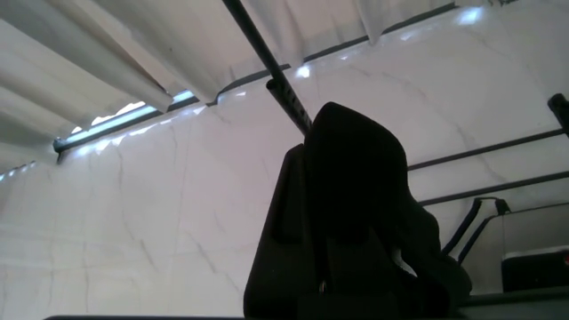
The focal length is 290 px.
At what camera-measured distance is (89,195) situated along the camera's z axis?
184.6 cm

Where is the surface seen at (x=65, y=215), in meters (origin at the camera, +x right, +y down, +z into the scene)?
(-1.446, 0.359, 1.868)

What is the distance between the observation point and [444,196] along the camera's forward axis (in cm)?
99.4

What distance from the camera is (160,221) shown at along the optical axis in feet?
4.931

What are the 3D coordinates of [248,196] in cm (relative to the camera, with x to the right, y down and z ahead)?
(-16.2, 16.5, 133.8)

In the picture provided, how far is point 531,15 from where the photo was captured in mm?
1127

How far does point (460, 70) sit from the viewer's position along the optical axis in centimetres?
115.8

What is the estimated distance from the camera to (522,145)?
0.958m

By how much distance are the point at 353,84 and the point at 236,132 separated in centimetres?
63.9

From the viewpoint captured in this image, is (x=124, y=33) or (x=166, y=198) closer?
(x=124, y=33)

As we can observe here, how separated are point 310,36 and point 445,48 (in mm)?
613

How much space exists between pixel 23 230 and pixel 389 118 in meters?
2.523

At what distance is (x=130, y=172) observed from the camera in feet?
5.783

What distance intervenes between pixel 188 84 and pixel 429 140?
3.875ft

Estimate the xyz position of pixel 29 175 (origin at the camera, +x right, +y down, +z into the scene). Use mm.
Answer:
(-2011, 112, 2228)

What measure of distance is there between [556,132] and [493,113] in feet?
0.607

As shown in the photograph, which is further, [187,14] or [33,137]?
[33,137]

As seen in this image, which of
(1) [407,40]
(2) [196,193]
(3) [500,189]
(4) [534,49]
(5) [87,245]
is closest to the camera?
(3) [500,189]

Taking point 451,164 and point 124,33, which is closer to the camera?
point 451,164

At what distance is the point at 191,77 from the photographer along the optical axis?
1503 millimetres

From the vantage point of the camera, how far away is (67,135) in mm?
2114

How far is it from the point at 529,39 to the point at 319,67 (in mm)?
854

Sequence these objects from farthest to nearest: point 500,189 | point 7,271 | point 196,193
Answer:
point 7,271
point 196,193
point 500,189
